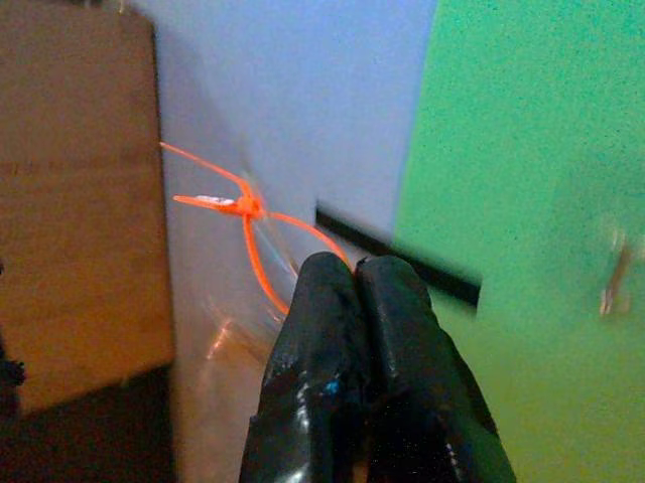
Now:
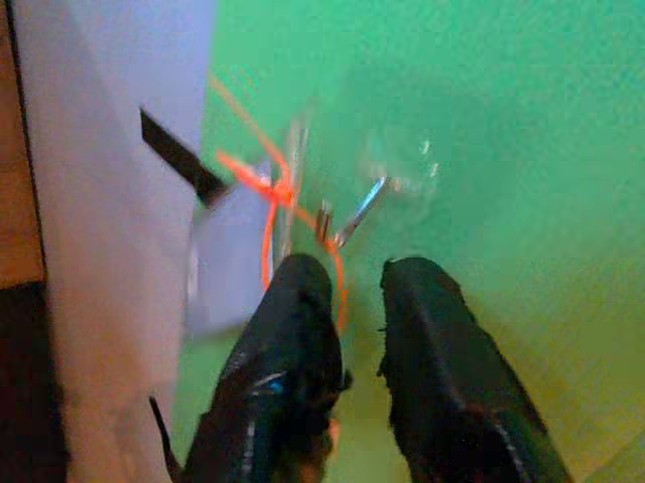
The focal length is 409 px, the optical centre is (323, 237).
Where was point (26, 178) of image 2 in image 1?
[160, 267]
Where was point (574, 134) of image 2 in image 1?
out of view
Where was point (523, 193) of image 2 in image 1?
out of view
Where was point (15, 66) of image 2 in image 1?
[158, 177]
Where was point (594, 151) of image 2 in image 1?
out of view
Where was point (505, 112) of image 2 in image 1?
out of view
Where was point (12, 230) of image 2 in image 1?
[147, 314]
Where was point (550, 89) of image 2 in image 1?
out of view
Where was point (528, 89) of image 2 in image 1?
out of view
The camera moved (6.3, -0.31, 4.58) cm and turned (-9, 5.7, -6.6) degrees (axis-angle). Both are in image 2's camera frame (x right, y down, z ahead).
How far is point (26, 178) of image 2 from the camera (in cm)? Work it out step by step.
Same point in image 1: (160, 267)
Lens distortion: small
Without the rotation = (160, 267) rotated by (9, -5.7, 6.6) degrees = (111, 180)
Parallax in x = 111 - 26 = 85 px
Pixels from centre = 111 - 323 = -212 px
Depth = (focal length * move right - pixels from centre * move ahead) / parallax = (409 * 6.3 - (-212) * 4.58) / 85 = (2576.7 - (-970.96)) / 85 = 3547.66 / 85 = 41.7 cm
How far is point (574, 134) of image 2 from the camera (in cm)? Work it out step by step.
Same point in image 1: out of view, so can't triangulate
Estimated depth: about 7.6 cm
